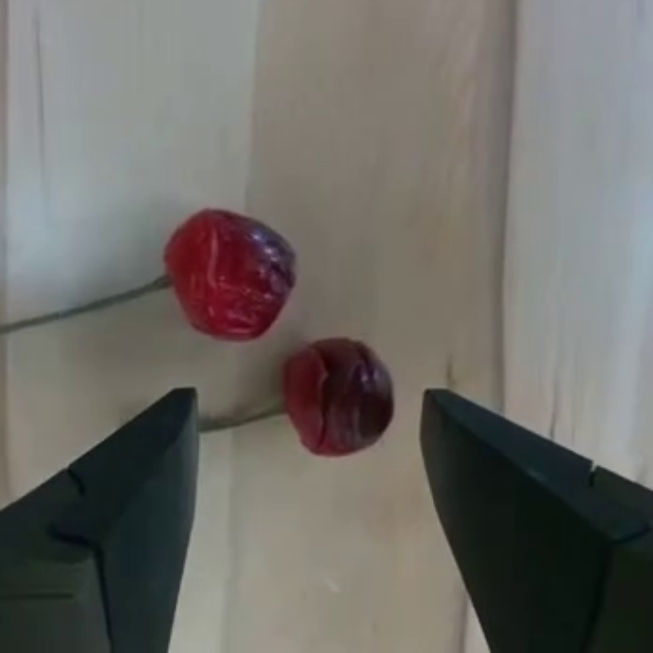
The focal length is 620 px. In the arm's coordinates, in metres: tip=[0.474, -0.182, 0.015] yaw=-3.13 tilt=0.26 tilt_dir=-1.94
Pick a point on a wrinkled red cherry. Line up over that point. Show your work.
Wrinkled red cherry: at (335, 375)
Spot straight below the gripper: (327, 411)
Gap right in the image ≈ 0.002 m
Gap up in the image ≈ 0.007 m
Image right, in the arm's axes = (cos(yaw), sin(yaw)) = (cos(-3.13), sin(-3.13)) = (-1.000, -0.012)
Image up, in the arm's axes = (-sin(yaw), cos(yaw)) = (0.012, -1.000)
Move = gap right × image right + gap up × image up = 0.002 × (-1.000, -0.012) + 0.007 × (0.012, -1.000) = (-0.002, -0.007) m
Goal = tip + move = (0.474, -0.182) + (-0.002, -0.007) = (0.472, -0.189) m
Length of the move = √((-0.002)² + (-0.007)²) = 0.007 m
Lined up to begin with (within 0.02 m)? 0.007 < 0.02, so yes
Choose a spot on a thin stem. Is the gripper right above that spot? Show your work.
Thin stem: at (150, 286)
Spot straight below the gripper: (327, 411)
Gap right in the image ≈ -0.032 m
Gap up in the image ≈ 0.021 m
Image right, in the arm's axes = (cos(yaw), sin(yaw)) = (cos(-3.13), sin(-3.13)) = (-1.000, -0.012)
Image up, in the arm's axes = (-sin(yaw), cos(yaw)) = (0.012, -1.000)
Move = gap right × image right + gap up × image up = -0.032 × (-1.000, -0.012) + 0.021 × (0.012, -1.000) = (0.032, -0.021) m
Goal = tip + move = (0.474, -0.182) + (0.032, -0.021) = (0.506, -0.203) m
Length of the move = √(0.032² + (-0.021)²) = 0.038 m
Lined up (within 0.02 m)? 0.038 ≥ 0.02, so no
